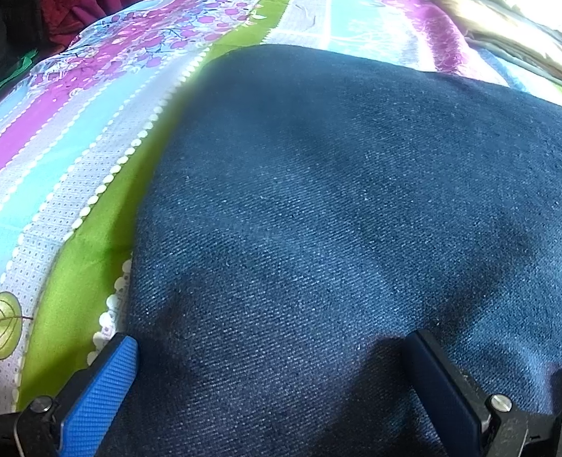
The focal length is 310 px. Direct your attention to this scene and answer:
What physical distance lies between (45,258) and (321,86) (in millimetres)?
156

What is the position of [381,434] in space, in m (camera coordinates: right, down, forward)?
(0.030, 0.059, 0.073)

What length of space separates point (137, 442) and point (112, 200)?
0.354 feet

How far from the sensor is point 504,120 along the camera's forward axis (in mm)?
137

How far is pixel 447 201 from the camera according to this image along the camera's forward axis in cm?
11.1

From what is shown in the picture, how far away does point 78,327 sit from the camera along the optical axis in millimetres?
96

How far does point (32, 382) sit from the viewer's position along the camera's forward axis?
0.267ft

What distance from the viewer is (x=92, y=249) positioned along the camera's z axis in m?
0.117

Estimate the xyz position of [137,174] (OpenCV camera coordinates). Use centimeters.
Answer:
(-7.1, -2.9, 14.4)

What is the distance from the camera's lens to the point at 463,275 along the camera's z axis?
0.097m

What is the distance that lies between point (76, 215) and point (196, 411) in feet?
0.371

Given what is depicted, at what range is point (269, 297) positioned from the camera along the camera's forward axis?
0.296 feet

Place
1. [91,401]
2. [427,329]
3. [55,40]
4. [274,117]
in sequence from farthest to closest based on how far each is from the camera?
[55,40]
[274,117]
[427,329]
[91,401]

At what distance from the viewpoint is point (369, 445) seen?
0.071 m

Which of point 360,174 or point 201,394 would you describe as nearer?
point 201,394

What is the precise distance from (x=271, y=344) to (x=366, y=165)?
7.5cm

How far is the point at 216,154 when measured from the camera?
0.389ft

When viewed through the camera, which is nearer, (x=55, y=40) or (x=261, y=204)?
(x=261, y=204)

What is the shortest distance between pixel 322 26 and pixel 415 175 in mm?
266

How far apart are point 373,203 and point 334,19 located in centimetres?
31.7

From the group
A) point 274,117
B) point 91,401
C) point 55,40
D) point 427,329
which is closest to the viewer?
point 91,401

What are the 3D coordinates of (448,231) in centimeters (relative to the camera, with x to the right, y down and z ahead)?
(6.2, 0.0, 10.5)

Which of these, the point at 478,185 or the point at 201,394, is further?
the point at 478,185
